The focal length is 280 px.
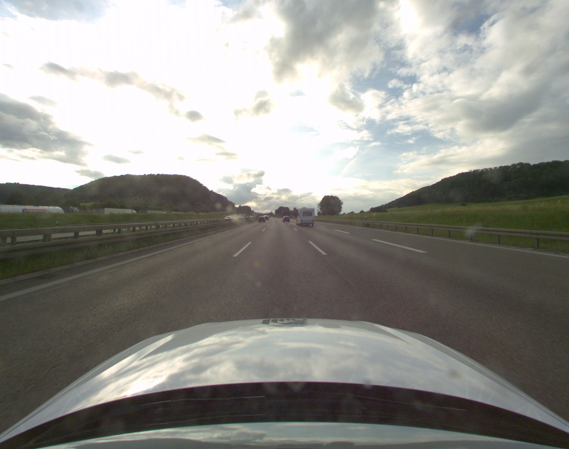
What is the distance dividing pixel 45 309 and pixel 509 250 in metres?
14.2

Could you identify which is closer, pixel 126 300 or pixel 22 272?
pixel 126 300

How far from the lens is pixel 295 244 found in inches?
569

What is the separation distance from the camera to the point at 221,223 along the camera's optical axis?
3336 cm

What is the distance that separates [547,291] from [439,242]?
30.7ft

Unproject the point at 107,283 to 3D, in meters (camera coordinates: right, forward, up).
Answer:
(-4.11, 6.46, -1.35)

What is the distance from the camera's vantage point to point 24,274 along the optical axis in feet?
23.6

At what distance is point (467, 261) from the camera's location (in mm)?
8629

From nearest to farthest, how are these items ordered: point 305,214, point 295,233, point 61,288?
point 61,288 → point 295,233 → point 305,214

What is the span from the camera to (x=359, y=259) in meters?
9.37

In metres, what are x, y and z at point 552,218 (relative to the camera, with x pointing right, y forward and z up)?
(16.75, 17.67, 0.41)

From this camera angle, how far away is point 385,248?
12.3 metres

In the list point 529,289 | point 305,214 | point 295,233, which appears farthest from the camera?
point 305,214

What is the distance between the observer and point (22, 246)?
7.54m

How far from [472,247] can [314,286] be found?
32.2ft

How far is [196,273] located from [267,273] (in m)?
1.92

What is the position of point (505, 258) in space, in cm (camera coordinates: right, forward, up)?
(712, 915, -105)

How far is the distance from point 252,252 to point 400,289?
714 cm

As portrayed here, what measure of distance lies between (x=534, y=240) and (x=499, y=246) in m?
3.26

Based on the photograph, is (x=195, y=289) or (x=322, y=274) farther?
(x=322, y=274)

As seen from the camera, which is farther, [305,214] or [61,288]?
[305,214]

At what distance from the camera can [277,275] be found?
23.1 ft

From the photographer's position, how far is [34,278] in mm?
7140
